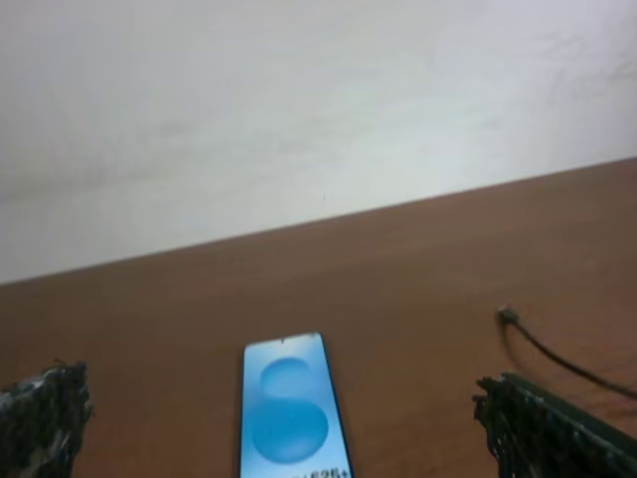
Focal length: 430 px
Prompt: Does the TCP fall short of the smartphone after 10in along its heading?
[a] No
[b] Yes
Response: [a] No

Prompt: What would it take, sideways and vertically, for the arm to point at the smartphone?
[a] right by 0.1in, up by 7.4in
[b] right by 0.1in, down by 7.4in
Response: [b] right by 0.1in, down by 7.4in

